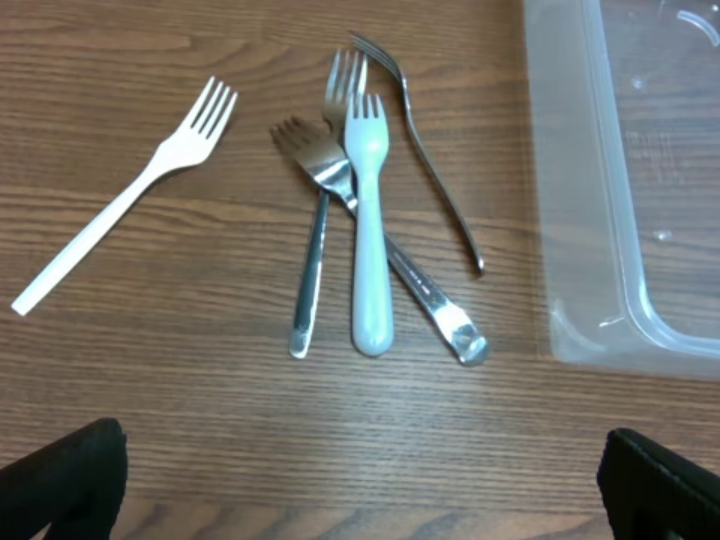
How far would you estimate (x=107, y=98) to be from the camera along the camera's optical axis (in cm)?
30.7

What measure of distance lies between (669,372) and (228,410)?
9.43 inches

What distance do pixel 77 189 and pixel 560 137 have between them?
0.281 meters

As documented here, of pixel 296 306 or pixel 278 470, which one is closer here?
pixel 278 470

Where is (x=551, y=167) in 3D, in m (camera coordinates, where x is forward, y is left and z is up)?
(0.293, -0.116, 0.062)

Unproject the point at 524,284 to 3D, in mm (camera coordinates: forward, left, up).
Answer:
(285, -97, -8)

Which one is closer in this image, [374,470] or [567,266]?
[374,470]

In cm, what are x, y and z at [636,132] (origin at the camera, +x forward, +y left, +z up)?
(33.1, -19.1, 9.5)

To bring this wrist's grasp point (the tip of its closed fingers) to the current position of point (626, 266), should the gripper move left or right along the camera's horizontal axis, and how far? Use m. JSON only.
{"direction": "right", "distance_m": 0.104}

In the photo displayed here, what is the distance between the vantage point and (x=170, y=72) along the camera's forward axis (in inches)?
12.49

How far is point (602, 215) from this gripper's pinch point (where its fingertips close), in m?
0.165

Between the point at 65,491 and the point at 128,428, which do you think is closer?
the point at 65,491

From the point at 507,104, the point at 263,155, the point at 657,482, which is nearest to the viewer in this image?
the point at 657,482

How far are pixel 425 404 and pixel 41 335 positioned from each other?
7.99 inches

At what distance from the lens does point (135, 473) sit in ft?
0.765

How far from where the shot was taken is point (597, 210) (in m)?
0.214

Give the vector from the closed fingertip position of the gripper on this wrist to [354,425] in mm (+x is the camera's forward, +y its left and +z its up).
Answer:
(155, 3, -46)

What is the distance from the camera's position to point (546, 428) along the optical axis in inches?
10.13

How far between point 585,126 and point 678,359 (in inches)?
4.47

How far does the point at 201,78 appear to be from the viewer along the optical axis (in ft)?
1.043

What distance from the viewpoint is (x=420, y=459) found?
246 millimetres

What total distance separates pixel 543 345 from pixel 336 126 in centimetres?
17.9

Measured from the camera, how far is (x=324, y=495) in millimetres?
237

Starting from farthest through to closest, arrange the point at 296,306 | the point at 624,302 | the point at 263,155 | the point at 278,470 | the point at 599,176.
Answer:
the point at 263,155
the point at 296,306
the point at 278,470
the point at 599,176
the point at 624,302

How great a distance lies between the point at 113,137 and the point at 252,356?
0.532 feet

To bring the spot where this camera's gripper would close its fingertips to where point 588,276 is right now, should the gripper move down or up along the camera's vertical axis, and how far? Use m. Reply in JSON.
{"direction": "up", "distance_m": 0.031}

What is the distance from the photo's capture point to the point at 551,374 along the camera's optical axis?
0.268m
